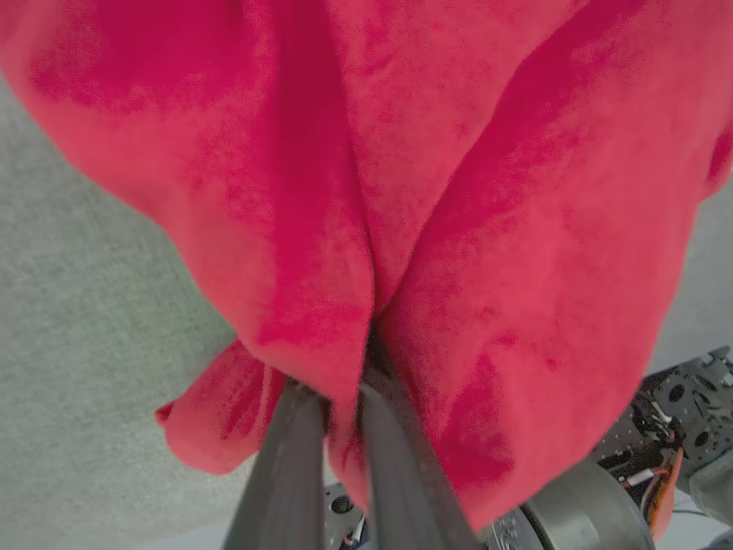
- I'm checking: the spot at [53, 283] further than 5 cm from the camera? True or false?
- True
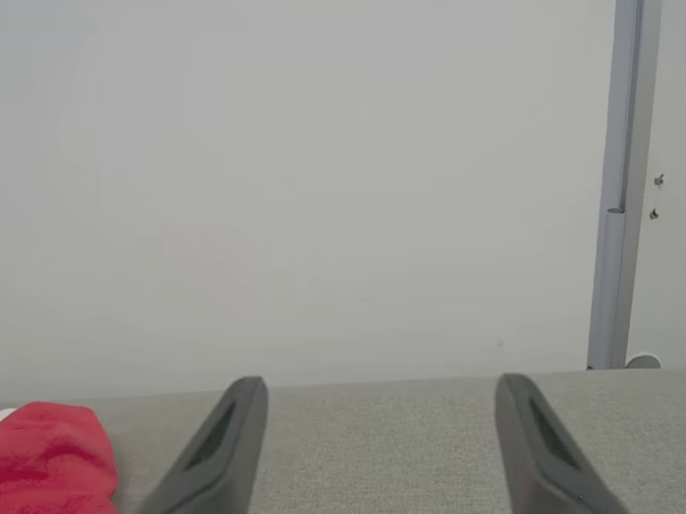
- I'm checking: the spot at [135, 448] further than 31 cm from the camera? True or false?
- True
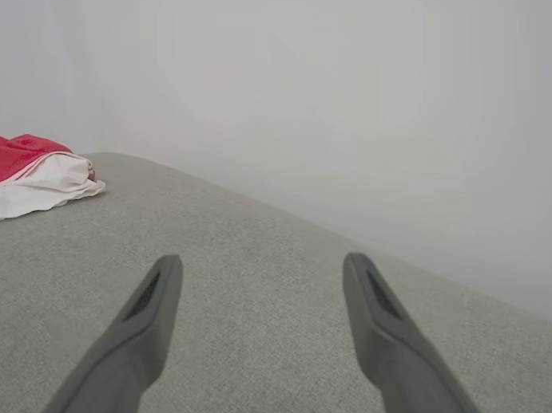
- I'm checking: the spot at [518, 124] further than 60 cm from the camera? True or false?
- False
